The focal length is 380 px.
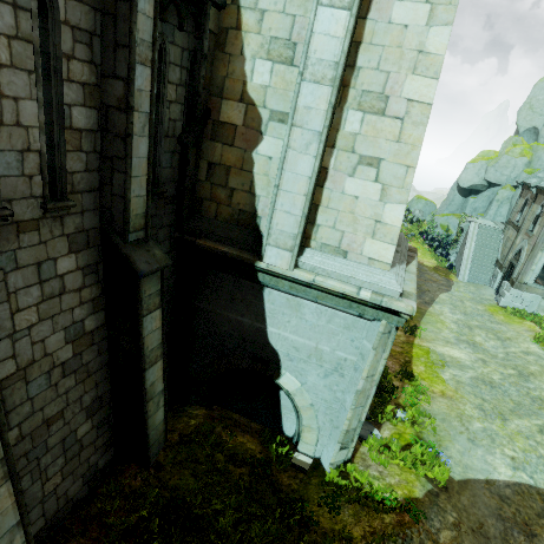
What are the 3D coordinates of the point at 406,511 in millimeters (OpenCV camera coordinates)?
(3146, 5589, 8196)

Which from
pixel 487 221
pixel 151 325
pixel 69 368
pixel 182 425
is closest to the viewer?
pixel 69 368

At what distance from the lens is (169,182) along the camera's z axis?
798cm

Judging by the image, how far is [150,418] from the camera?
25.2ft

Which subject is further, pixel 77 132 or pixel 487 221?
pixel 487 221

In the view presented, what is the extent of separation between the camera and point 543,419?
499 inches

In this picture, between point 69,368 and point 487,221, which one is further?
point 487,221

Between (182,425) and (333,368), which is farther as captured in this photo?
(182,425)

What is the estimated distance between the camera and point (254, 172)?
8174 millimetres

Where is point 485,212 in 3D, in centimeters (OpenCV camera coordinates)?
(2074, -560, 3604)

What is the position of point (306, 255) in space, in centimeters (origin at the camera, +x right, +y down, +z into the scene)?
(74, -32, 795)

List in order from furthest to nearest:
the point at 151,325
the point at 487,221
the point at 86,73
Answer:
the point at 487,221
the point at 151,325
the point at 86,73

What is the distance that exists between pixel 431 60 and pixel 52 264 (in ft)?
23.0

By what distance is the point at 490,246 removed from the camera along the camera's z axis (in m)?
29.7

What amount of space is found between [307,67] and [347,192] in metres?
2.29

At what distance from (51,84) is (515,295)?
85.5ft

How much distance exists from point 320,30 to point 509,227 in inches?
1134

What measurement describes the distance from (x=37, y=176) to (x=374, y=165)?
5.51 m

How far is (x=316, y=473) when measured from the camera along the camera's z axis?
8913mm

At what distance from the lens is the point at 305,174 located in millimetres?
7320

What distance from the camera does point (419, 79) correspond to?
268 inches

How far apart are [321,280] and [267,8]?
5145 mm

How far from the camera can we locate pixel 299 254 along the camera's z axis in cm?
798
